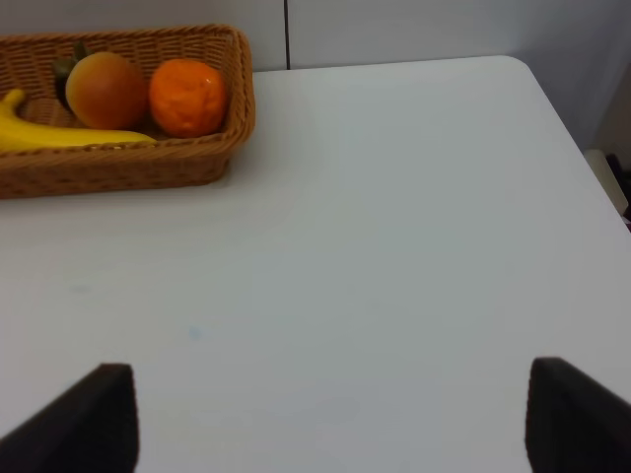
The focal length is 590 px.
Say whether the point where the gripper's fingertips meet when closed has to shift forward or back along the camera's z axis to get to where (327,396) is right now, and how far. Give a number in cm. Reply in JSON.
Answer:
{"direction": "forward", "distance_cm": 25.8}

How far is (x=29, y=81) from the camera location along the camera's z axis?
1.934ft

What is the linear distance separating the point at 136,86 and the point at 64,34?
0.383ft

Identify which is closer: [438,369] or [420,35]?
[438,369]

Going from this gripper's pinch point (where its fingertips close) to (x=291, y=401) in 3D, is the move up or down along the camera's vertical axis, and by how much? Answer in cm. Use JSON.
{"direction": "down", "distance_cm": 7.1}

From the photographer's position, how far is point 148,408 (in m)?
0.374

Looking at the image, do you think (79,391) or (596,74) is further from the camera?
(596,74)

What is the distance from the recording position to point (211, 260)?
458mm

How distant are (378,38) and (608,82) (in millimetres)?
270

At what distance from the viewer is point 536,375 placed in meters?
0.113

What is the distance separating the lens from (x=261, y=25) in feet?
1.995

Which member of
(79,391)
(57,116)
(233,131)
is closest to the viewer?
(79,391)

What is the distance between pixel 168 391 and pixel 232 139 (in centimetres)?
19.8

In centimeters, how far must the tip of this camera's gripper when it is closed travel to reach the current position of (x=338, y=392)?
26.9

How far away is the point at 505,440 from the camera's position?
358 millimetres

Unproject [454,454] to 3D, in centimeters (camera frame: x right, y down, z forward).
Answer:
(8.3, 12.6, 35.3)

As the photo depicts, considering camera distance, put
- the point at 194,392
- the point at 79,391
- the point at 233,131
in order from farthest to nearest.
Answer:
the point at 233,131
the point at 194,392
the point at 79,391

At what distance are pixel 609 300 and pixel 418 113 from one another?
0.254 meters

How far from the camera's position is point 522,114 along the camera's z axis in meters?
0.582

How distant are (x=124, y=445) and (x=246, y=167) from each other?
0.435 meters

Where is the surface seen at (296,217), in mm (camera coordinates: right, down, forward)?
(-14, -19, 489)

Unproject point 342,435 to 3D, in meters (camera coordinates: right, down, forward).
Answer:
(0.018, 0.118, 0.361)

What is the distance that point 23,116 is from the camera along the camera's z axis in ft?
1.893

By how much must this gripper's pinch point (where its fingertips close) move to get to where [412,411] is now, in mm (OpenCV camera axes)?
(57, 76, 252)

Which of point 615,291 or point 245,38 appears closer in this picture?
point 615,291

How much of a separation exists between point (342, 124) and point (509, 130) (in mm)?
158

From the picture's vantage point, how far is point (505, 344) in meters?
0.403
